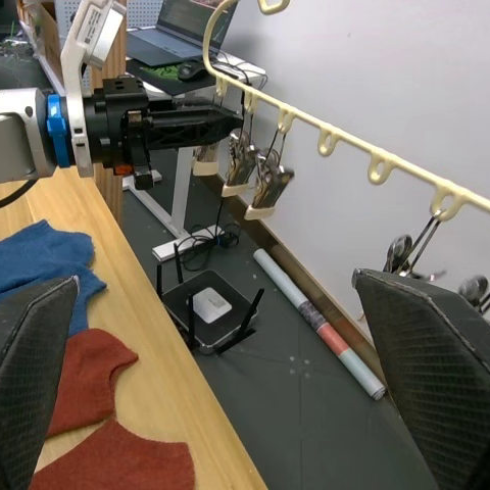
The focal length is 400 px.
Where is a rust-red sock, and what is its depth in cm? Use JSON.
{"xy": [96, 356], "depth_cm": 38.7}
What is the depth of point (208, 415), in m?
0.364
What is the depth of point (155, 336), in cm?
42.6
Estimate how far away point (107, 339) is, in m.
0.404
